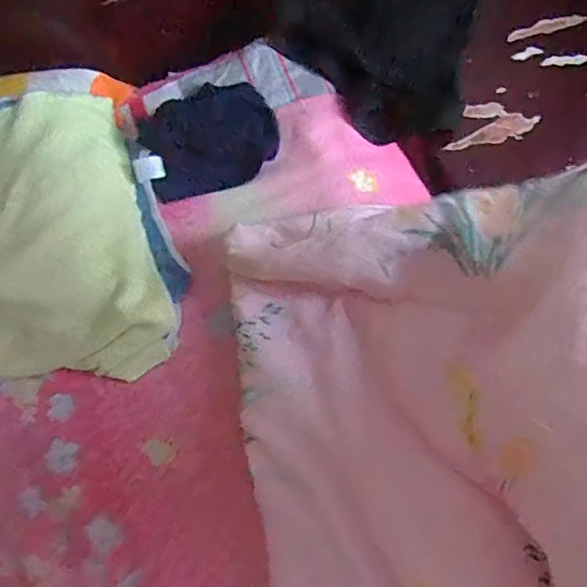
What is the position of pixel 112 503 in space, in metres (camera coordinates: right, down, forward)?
(-0.184, 0.213, 0.548)

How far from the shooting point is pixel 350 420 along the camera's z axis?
0.505m

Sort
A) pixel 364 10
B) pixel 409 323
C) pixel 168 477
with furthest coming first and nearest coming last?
pixel 364 10 > pixel 168 477 > pixel 409 323

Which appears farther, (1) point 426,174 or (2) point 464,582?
(1) point 426,174

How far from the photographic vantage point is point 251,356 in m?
0.519

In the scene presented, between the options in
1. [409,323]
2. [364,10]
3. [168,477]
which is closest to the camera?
[409,323]

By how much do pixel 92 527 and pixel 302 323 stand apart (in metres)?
0.292

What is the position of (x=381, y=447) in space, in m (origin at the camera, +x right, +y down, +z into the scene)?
(0.081, 0.141, 0.494)

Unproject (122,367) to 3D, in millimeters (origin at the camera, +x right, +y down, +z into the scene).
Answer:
(-181, 78, 571)

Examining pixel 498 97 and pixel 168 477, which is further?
pixel 498 97

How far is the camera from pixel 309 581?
46.1 centimetres

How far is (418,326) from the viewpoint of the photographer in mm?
491

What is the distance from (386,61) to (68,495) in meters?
0.594

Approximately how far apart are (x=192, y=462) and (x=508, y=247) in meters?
0.374

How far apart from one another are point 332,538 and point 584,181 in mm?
354

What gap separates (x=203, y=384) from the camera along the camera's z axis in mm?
575

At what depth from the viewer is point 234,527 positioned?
0.544 meters

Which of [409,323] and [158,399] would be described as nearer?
[409,323]

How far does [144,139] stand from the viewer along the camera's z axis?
60.8 cm

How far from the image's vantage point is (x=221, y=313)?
584 mm

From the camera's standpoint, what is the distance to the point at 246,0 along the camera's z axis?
2.133 ft

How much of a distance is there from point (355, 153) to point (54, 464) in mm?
467

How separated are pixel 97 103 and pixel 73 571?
1.628 ft
